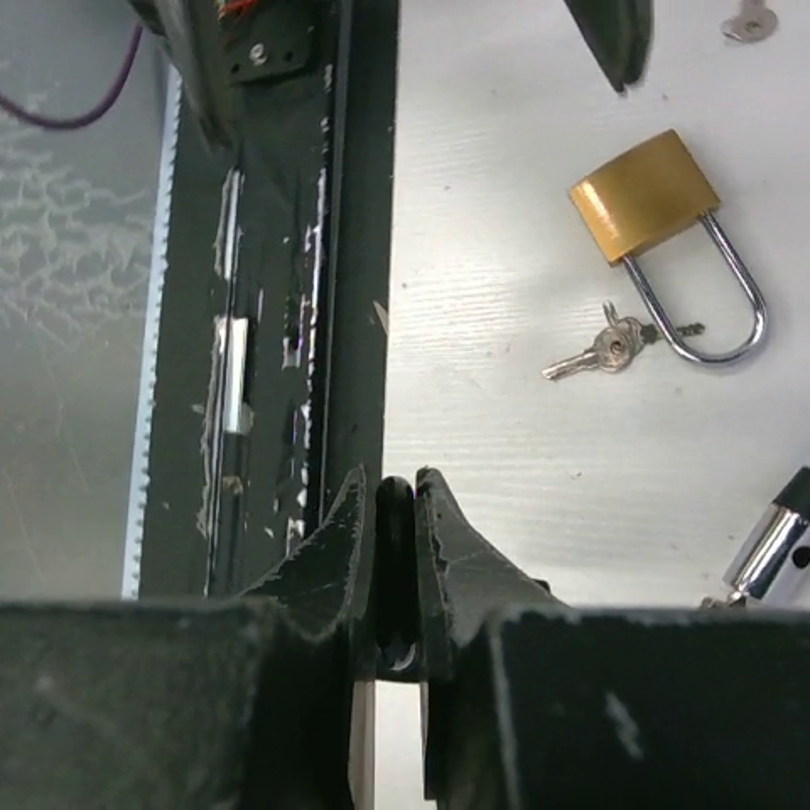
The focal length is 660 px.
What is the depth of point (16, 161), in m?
0.500
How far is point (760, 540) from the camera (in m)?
0.273
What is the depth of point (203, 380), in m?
0.407
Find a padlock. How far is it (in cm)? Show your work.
Position in the image: (642, 198)
Opposite edges: (619, 157), (740, 358)
Apparent size = √((740 − 619)² + (358 − 157)²) = 235 px
Actual size ≈ 11.2 cm
Depth = focal length × actual size ÷ apparent size = 660 × 11.2 ÷ 235 = 31.5 cm
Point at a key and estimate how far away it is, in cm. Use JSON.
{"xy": [751, 32], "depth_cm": 32.0}
